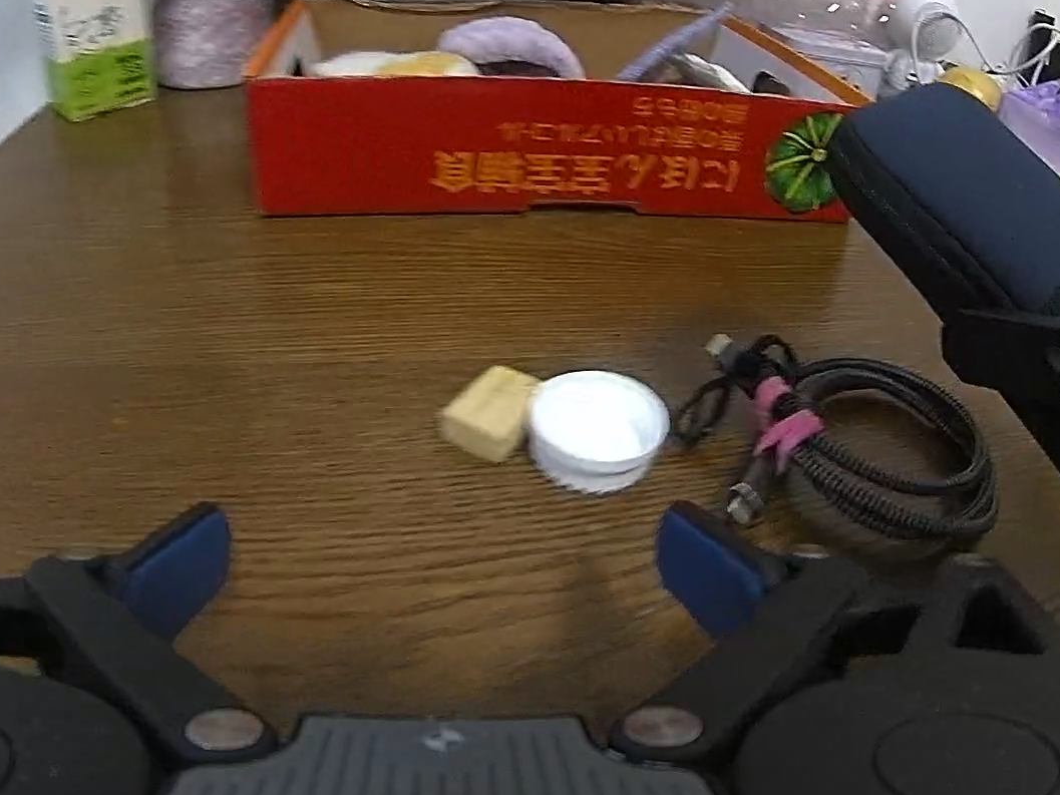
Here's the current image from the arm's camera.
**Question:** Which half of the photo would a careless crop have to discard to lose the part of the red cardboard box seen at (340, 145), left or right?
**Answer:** left

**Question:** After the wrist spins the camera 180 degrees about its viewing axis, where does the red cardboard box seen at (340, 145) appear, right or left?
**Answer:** right

